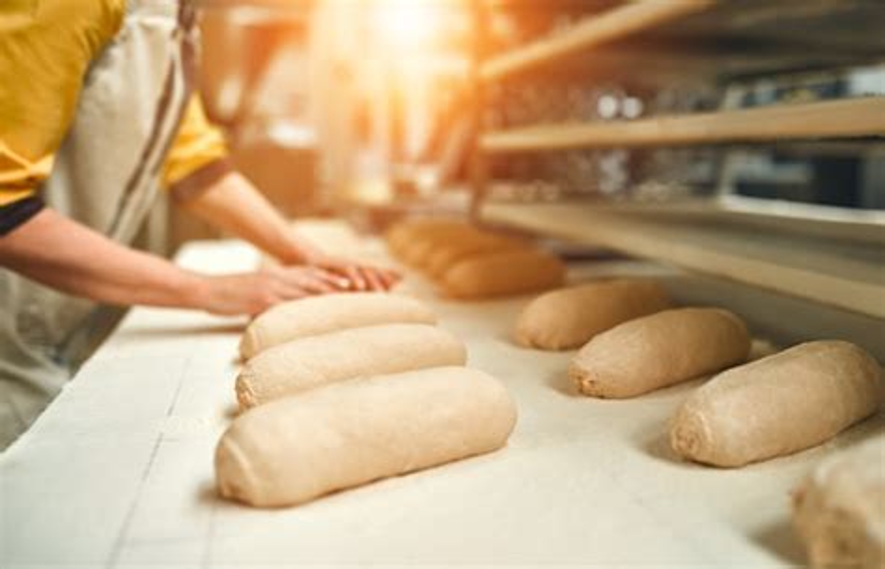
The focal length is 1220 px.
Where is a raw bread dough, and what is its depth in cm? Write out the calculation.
Pixel: (361, 435)
Edge pixels: (215, 469), (510, 398)
Span in pixels = sqrt((510 - 215)^2 + (469 - 398)^2) = 303 px
Physical span: about 25.0 cm
Depth = focal length * physical span / span in pixels = 1220 * 25.0 / 303 = 100.7 cm
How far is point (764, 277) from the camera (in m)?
1.30
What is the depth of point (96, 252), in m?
1.30
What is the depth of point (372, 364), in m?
1.16
